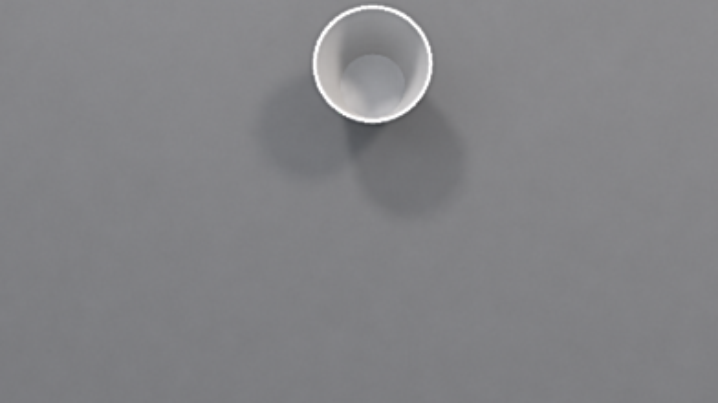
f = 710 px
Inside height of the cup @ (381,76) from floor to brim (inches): 1.4
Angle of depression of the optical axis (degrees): 84
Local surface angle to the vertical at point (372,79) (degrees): 90
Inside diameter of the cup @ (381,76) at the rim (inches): 1.8
